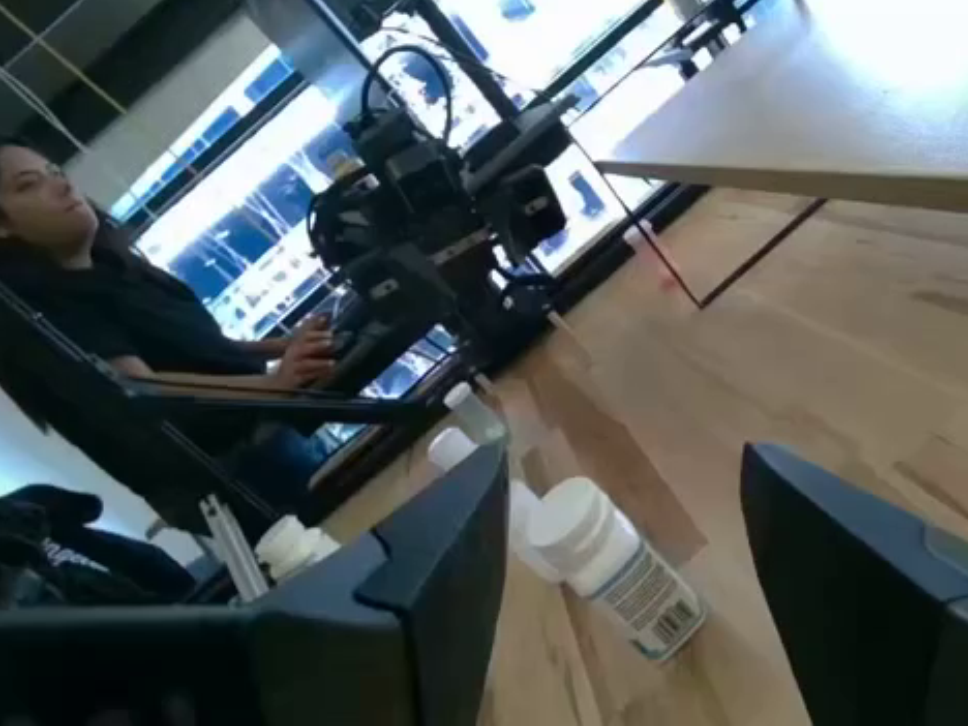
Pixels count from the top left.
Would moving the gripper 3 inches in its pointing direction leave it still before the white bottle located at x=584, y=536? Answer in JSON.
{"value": true}
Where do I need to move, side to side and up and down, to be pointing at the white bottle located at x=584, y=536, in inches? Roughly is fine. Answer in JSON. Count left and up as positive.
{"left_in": 0, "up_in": -5}
